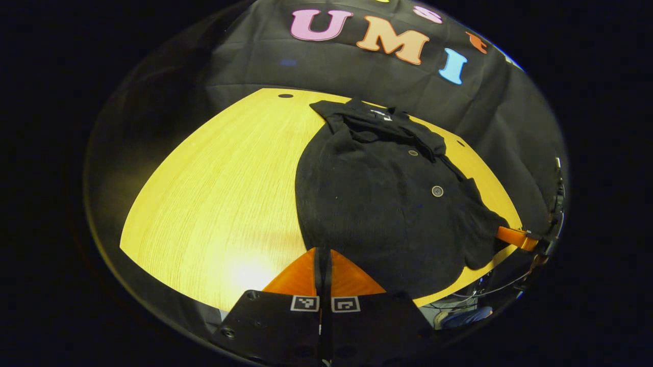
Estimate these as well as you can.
1. For this image, is the point at (268,102) less than 7 in away from the camera?
1. No
2. Yes
1
2. What's the camera's distance to the yellow wooden table at (219,193)?
1. 24.1 in
2. 3.3 in
3. 6.4 in
4. 12.4 in
3
3. How far apart, point to point, are the point at (335,145) and the black buttoned garment at (378,204)?
1. 4.9 in
2. 2.6 in
1
4. The point at (373,255) closer than the black buttoned garment at (378,204)?
1. No
2. Yes
2
